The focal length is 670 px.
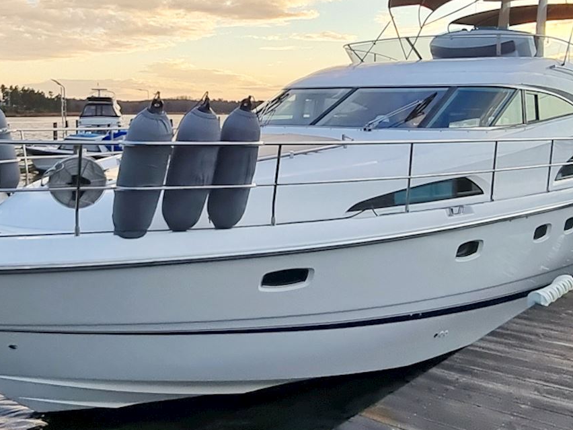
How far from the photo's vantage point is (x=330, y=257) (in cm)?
495

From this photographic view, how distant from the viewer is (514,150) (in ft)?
22.4

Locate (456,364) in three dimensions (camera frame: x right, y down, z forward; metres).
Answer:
(1.21, 1.07, 5.05)

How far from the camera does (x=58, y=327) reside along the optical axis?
4392 mm

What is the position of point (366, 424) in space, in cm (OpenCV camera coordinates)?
(46, 122, 404)

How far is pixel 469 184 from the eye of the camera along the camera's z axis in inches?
245

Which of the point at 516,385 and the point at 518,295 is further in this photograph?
the point at 518,295

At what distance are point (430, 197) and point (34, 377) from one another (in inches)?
140

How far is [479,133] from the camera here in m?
6.67

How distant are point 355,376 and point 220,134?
2.37 meters

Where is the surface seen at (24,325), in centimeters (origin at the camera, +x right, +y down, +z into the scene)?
(-175, 74, 433)

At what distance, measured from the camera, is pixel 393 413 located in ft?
13.8

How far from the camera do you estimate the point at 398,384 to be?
237 inches

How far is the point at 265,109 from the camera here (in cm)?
793

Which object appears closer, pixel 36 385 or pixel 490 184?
pixel 36 385

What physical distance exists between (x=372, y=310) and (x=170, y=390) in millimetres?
1689

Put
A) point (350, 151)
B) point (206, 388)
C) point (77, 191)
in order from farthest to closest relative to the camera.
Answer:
point (350, 151), point (206, 388), point (77, 191)

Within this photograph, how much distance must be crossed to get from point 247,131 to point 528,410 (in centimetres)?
252

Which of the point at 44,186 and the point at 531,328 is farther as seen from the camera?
the point at 531,328

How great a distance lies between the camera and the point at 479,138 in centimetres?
652

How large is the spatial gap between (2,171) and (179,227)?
2.36 m

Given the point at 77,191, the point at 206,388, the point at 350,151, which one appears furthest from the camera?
the point at 350,151

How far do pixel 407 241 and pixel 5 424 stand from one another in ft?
11.9
